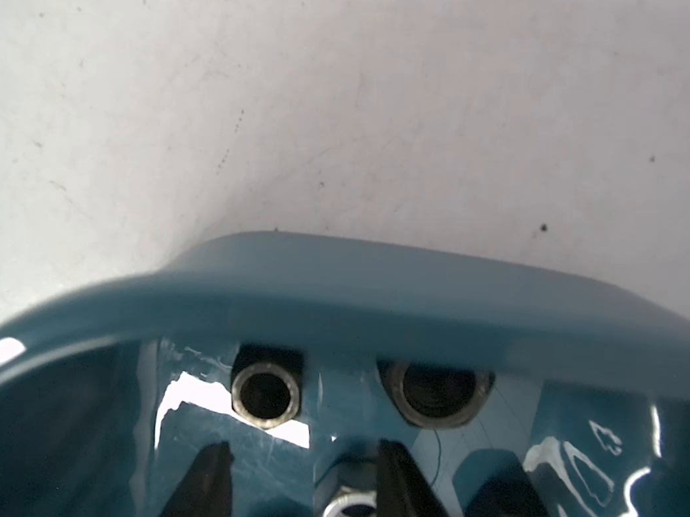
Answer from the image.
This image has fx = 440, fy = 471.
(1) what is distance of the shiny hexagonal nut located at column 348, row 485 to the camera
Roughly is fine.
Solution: Depth: 11 centimeters.
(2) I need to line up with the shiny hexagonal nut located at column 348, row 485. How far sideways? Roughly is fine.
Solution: It's 1 centimeter right.
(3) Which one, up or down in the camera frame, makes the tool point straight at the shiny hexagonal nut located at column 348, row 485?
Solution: Camera frame says down.
